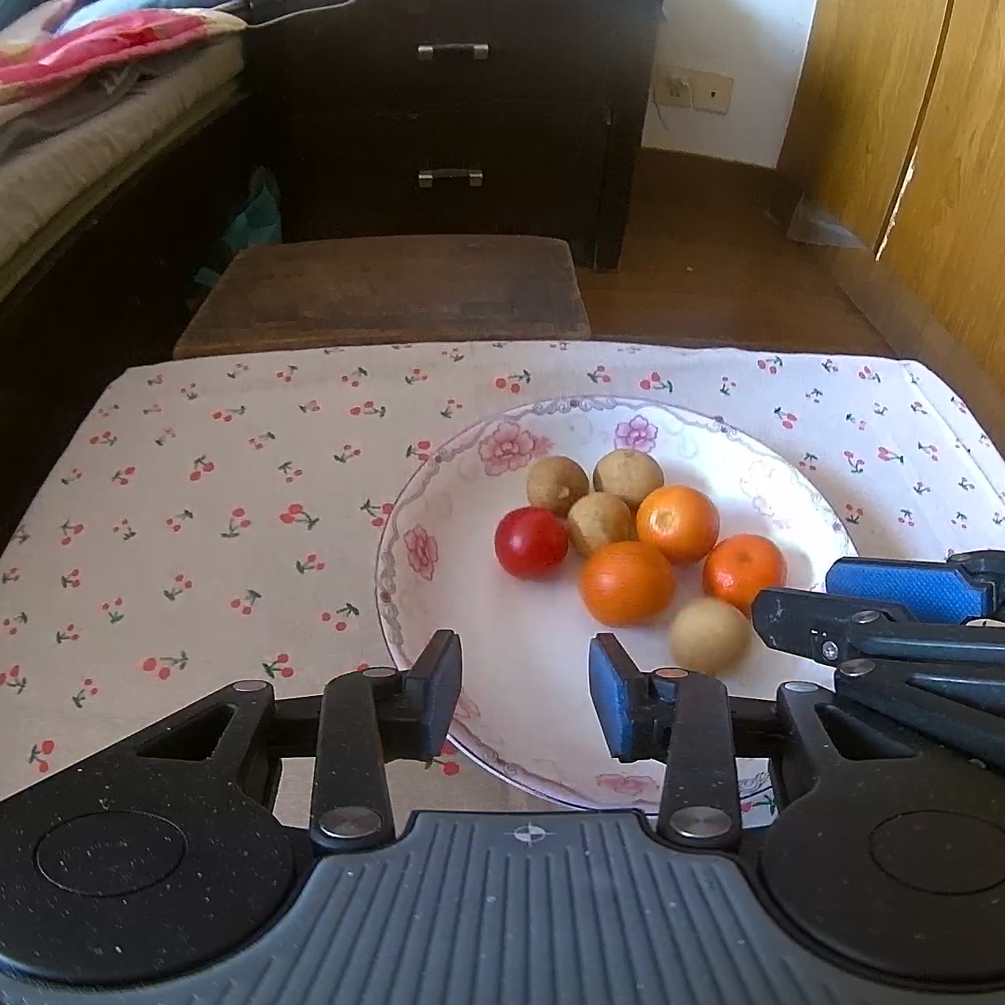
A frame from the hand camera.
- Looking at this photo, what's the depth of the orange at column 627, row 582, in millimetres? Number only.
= 206
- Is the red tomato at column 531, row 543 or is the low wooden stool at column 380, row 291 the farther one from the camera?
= low wooden stool
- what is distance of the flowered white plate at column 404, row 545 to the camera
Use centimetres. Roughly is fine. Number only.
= 21
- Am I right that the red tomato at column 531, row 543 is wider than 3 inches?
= No
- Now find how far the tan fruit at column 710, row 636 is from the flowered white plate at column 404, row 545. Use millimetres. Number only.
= 113
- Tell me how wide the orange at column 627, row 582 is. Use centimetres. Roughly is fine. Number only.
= 3
